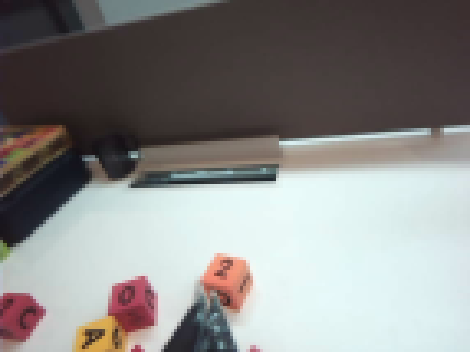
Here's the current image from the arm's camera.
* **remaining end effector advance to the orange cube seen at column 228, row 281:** 249 millimetres.
